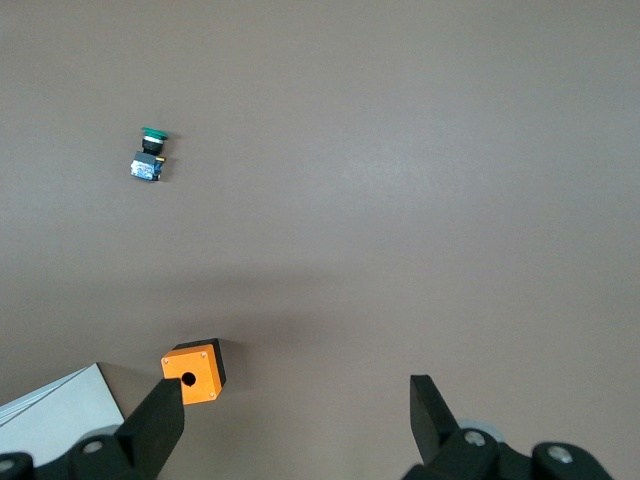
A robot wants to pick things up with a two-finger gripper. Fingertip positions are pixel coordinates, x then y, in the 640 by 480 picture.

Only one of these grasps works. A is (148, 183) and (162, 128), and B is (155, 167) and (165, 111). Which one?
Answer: A

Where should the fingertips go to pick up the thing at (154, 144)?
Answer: [[138, 149], [172, 162]]

